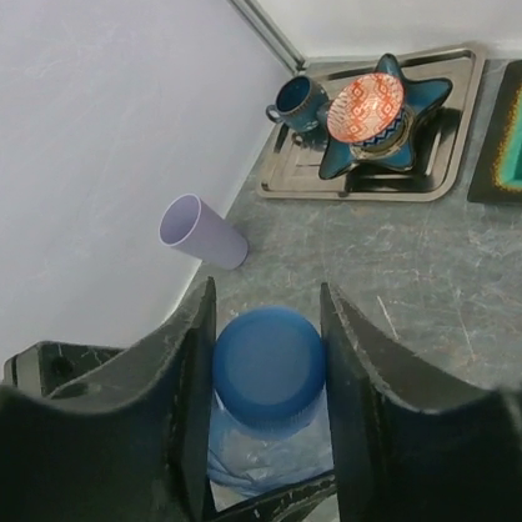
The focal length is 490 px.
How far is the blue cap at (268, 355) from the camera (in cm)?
13.0
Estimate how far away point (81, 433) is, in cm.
4.5
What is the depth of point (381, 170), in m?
0.702
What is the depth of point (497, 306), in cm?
52.4
